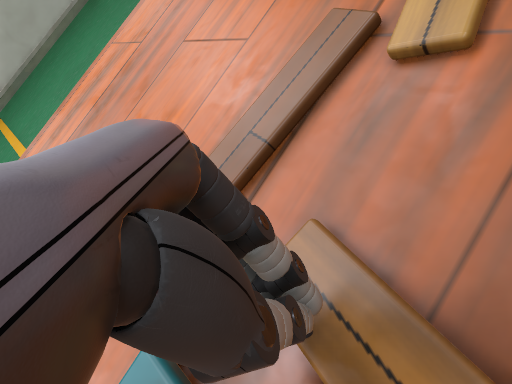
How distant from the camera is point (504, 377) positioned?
0.142 meters

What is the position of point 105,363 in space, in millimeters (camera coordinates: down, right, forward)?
(119, -105, 279)

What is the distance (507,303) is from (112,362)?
0.241 m

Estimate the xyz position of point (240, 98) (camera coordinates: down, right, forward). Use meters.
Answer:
(-0.082, -0.014, 0.349)

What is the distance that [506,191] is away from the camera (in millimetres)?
174

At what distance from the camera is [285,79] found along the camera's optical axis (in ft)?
0.990

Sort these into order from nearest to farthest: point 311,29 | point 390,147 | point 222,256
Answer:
point 222,256, point 390,147, point 311,29

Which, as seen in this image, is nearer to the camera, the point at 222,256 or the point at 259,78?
the point at 222,256

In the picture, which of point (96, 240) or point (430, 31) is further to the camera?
point (430, 31)

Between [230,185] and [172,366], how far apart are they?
0.135 m

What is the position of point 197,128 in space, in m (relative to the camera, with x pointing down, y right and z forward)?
(-0.058, -0.054, 0.369)

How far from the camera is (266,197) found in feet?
0.869

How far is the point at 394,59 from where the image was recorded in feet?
0.839

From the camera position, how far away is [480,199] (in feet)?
0.587

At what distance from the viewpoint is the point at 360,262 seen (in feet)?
0.619

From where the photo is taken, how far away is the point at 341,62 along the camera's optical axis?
0.915 ft

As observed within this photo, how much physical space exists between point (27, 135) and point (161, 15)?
440.2cm

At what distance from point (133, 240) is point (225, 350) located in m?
0.037

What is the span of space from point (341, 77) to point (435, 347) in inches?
7.50

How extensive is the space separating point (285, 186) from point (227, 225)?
0.124 m

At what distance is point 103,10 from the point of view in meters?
5.280

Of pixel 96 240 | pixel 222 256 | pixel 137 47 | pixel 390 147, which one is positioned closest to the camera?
pixel 96 240

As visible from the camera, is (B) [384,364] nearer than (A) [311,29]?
Yes
